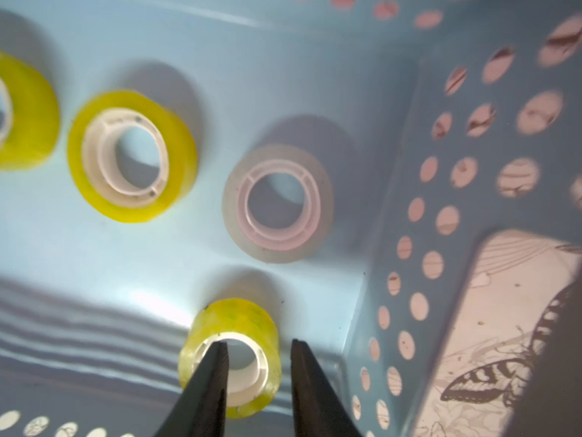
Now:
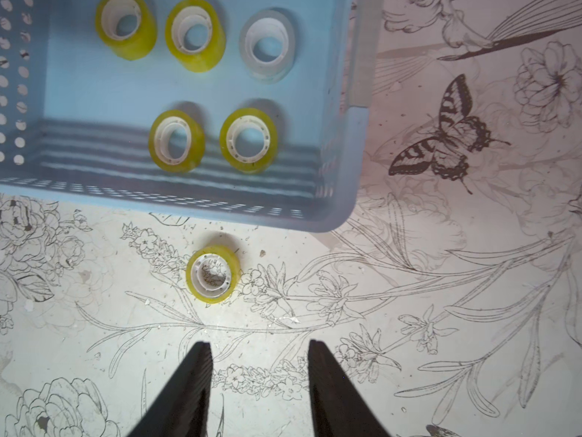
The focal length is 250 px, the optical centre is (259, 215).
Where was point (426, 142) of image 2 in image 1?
[504, 364]
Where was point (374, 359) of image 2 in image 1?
out of view
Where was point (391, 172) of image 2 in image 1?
[444, 397]
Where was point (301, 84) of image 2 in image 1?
[328, 259]
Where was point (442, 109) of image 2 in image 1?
[542, 322]
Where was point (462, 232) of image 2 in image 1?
out of view
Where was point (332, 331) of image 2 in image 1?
out of view
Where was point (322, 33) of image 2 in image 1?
[377, 179]
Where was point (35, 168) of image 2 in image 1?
out of view
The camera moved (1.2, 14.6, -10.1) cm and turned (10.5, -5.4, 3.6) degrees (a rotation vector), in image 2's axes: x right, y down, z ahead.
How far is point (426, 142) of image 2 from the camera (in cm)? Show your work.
In image 1: (504, 364)
Lens distortion: small, but non-square pixels can throw off triangulation
Depth by eye ≈ 20.8 cm
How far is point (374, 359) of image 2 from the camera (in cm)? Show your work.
In image 1: out of view, so can't triangulate
Depth by eye ≈ 21.8 cm
